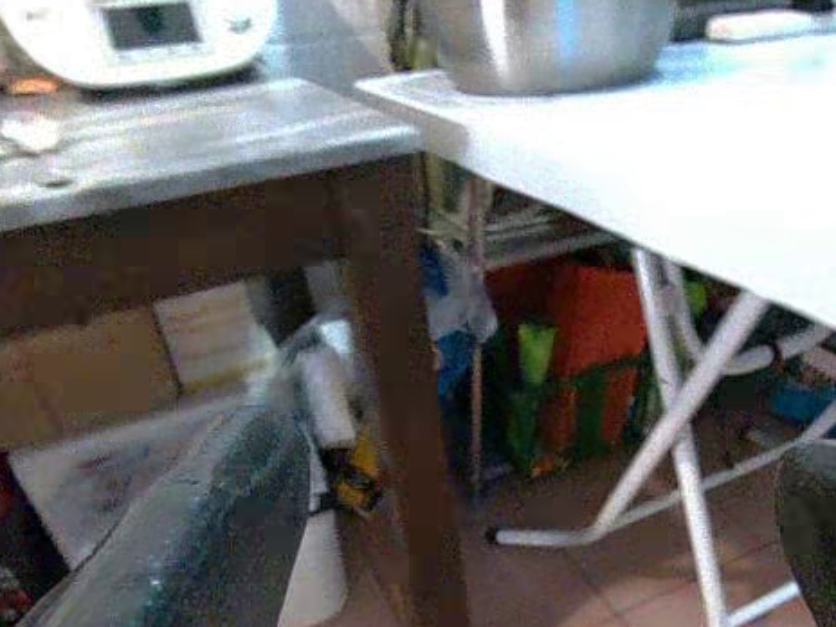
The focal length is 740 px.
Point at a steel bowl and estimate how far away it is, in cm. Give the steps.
Pixel: (514, 36)
Endpoints: (431, 36), (669, 36)
Span in the image = 669 - 431 = 238 px
Real span ≈ 21.8 cm
Depth = focal length * real span / span in the image = 740 * 21.8 / 238 = 67.8 cm
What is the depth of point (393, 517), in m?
0.799
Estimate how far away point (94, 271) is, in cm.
52.0
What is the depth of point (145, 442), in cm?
103.5
